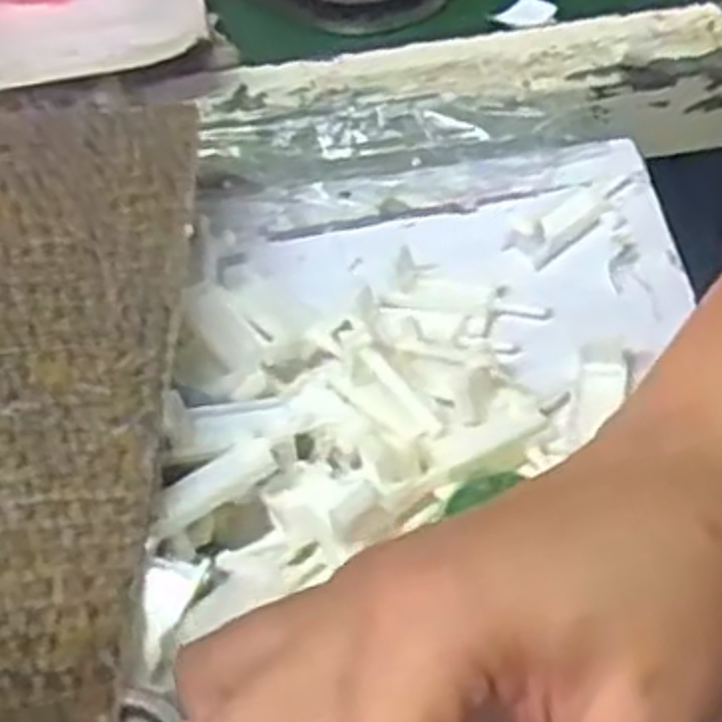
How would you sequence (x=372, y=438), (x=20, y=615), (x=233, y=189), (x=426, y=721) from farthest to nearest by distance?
(x=233, y=189)
(x=372, y=438)
(x=20, y=615)
(x=426, y=721)

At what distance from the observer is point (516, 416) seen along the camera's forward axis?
37.4cm

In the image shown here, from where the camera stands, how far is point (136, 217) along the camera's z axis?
0.409 meters

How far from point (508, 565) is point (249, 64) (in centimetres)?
34.3

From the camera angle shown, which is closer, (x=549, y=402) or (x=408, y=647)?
(x=408, y=647)

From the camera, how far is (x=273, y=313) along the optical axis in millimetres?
422

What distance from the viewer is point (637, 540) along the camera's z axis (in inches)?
8.96

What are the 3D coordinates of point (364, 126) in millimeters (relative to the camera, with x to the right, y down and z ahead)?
(2, -95, 484)

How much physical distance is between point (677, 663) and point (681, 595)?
0.013 meters

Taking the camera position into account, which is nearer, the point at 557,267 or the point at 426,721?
the point at 426,721

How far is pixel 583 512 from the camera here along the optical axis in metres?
0.233

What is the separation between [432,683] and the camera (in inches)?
8.42

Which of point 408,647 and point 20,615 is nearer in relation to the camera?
point 408,647

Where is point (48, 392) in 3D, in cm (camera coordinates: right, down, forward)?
(-9.1, 0.9, 36.3)

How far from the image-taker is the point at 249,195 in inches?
18.74

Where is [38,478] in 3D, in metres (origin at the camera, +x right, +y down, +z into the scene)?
(-0.089, 0.033, 0.343)

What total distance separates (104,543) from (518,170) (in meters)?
0.227

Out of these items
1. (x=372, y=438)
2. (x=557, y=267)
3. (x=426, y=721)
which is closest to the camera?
(x=426, y=721)

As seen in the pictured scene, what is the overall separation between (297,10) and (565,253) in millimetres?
192

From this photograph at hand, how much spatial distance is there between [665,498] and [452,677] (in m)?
0.057

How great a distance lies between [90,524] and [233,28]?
27.9 centimetres

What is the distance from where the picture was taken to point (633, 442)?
25.7 centimetres

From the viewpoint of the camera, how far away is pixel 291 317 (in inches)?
16.57
